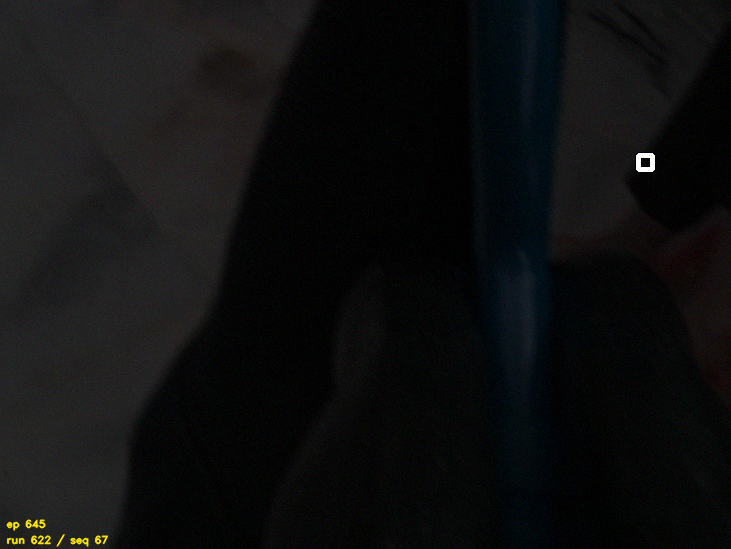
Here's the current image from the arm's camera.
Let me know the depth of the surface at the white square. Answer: ~0.904 meters
